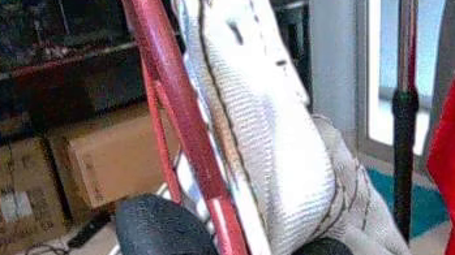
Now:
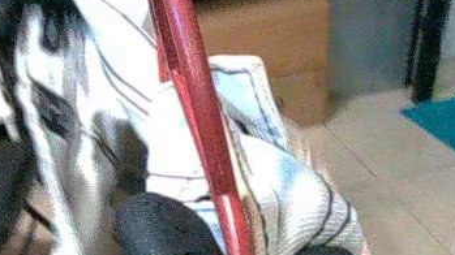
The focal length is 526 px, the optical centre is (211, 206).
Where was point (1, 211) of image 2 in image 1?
out of view
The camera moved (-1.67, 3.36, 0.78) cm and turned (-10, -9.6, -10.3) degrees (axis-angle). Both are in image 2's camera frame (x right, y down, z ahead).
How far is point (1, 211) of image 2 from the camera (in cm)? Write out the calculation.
Match in image 1: out of view, so can't triangulate
Estimated depth ≈ 94.2 cm
